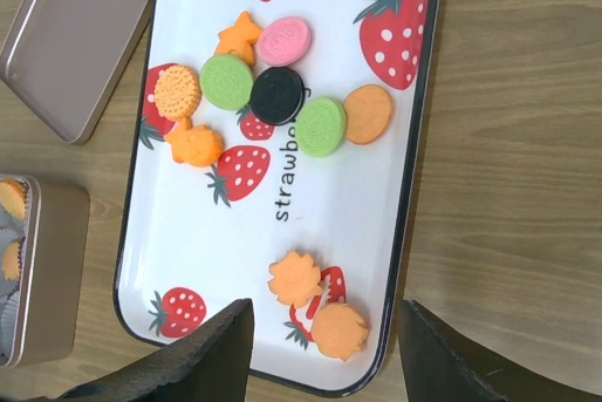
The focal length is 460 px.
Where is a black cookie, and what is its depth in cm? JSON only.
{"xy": [276, 101], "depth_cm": 35.6}
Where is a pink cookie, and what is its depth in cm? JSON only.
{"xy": [285, 41], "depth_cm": 35.3}
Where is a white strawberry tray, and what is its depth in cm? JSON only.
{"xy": [198, 247], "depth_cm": 39.7}
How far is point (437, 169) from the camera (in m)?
0.31
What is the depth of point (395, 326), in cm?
31.8
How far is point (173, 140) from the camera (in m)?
0.40
